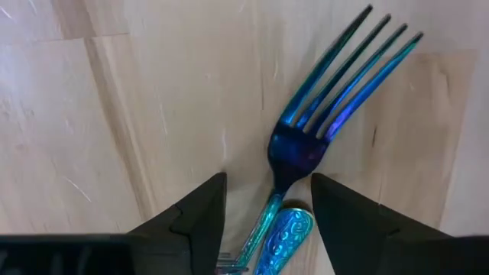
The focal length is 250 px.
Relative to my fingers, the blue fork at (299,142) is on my right.
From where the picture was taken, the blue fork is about 9.9 cm away.
